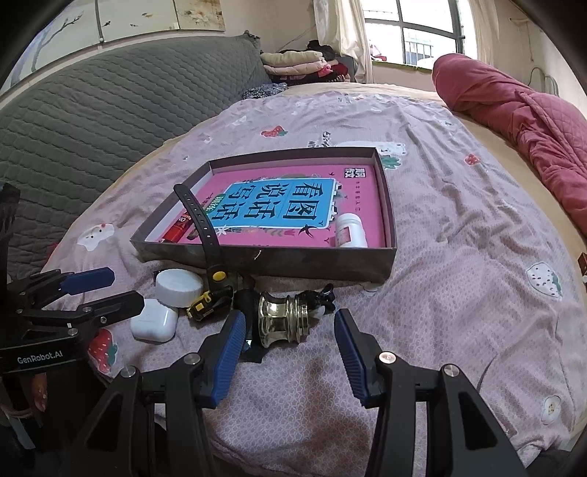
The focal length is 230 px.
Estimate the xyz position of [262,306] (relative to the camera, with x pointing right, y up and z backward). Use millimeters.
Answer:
(-20, -35, -152)

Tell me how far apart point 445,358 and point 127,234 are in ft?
1.440

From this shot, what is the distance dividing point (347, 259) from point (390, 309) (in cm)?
5.3

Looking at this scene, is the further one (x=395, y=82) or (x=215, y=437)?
(x=395, y=82)

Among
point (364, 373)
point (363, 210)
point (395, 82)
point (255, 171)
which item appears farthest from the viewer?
point (395, 82)

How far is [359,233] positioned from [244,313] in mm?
114

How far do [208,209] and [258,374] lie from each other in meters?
0.241

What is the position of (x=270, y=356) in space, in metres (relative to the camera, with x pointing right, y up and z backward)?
(-0.016, -0.075, -0.158)

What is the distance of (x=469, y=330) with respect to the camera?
0.132 metres

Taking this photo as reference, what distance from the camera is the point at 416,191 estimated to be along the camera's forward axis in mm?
267

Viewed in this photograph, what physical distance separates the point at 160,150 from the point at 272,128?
1.443 feet

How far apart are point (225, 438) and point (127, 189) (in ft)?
1.819

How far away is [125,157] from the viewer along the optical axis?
1.929 ft

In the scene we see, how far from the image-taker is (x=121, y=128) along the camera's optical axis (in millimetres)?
541

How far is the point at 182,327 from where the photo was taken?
187 mm

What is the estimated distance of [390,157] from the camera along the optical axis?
35.4 centimetres

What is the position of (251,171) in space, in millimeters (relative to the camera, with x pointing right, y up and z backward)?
(-71, 147, -368)

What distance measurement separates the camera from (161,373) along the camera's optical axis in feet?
0.224

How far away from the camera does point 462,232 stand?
209 mm

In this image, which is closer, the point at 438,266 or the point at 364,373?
the point at 364,373

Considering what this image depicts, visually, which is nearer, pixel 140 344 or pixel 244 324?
pixel 244 324

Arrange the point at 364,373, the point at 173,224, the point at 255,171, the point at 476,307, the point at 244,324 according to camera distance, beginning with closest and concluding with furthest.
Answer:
the point at 364,373
the point at 244,324
the point at 476,307
the point at 173,224
the point at 255,171

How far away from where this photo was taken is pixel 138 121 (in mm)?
599
